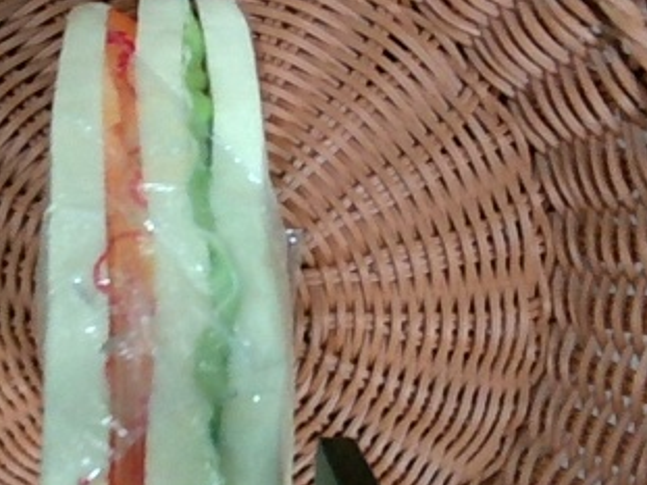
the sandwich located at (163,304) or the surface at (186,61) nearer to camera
The sandwich located at (163,304)
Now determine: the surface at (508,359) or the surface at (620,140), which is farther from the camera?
The surface at (508,359)
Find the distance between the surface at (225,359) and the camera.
About 0.153 meters
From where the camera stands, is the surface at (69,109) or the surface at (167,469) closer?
The surface at (167,469)
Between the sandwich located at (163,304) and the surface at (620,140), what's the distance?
About 0.125 meters
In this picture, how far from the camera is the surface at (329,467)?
About 0.144 meters
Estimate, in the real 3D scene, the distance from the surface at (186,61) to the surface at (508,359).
About 0.134 meters
